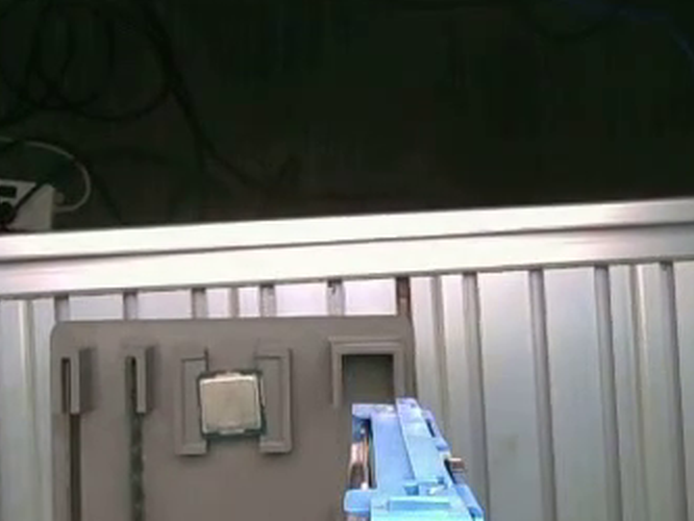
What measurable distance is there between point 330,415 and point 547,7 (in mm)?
1042

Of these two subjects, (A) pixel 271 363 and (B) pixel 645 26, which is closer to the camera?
(A) pixel 271 363

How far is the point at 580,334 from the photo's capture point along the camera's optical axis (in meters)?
0.488

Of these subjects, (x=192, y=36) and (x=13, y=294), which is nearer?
(x=13, y=294)

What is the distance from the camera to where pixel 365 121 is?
51.83 inches

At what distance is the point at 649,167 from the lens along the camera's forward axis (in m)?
1.327

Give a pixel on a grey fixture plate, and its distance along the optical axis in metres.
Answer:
(151,474), 0.472 metres

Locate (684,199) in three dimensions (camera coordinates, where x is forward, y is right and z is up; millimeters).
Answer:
(488, 203, 37)

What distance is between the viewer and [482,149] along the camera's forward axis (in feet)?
4.327

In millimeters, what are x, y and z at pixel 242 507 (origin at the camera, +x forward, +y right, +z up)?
(473, -60, -142)

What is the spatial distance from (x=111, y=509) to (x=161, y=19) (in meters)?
1.010

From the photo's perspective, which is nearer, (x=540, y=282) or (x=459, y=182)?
(x=540, y=282)

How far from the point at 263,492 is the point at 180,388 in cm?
7.7

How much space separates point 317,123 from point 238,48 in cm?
17.4

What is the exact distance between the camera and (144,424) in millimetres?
471

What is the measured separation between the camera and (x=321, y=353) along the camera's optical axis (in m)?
0.475

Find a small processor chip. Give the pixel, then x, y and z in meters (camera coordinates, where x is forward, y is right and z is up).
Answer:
(232, 407), at (0.462, -0.064, -0.082)

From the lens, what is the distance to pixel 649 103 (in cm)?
132.9

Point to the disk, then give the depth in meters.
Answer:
(405, 474), 0.170 meters

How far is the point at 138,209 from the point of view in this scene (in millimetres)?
1313
